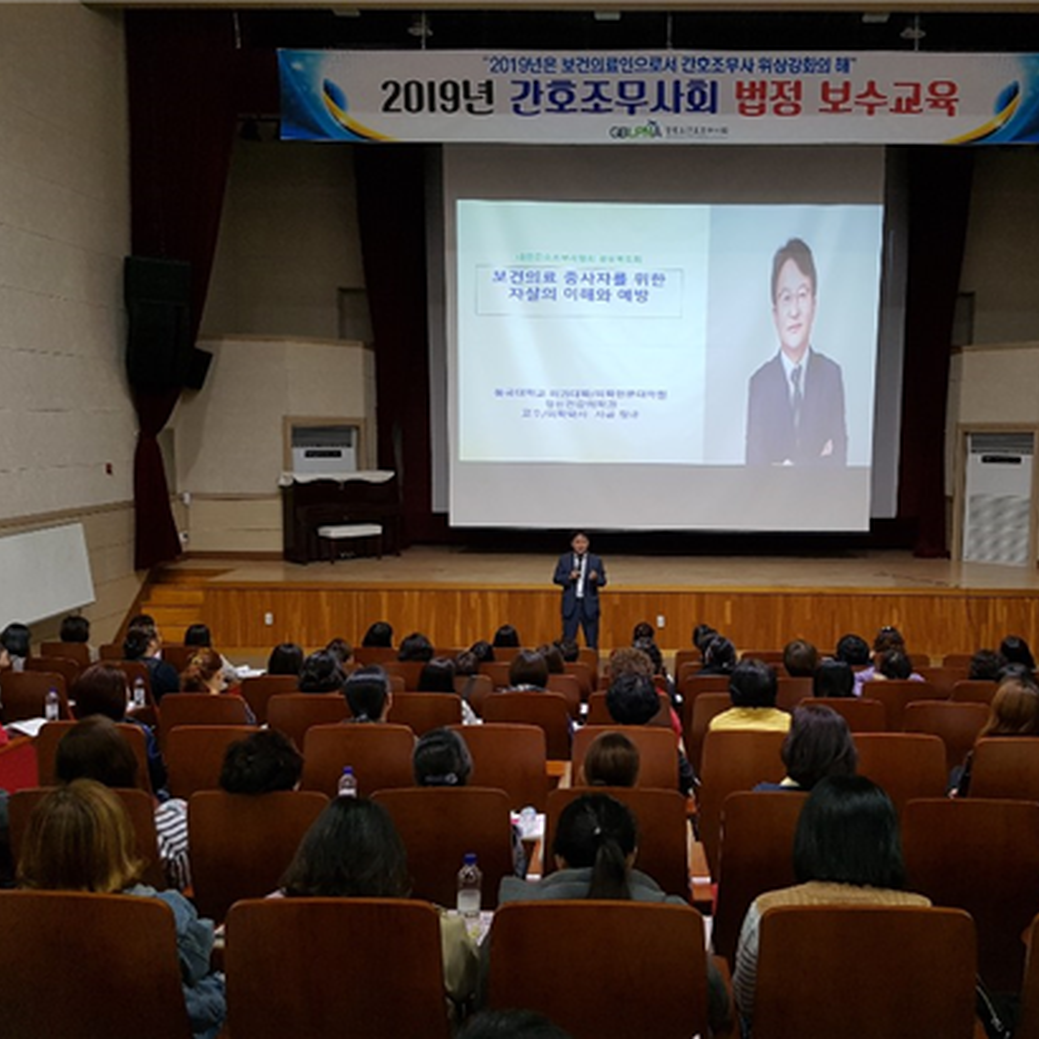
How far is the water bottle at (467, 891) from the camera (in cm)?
272.9
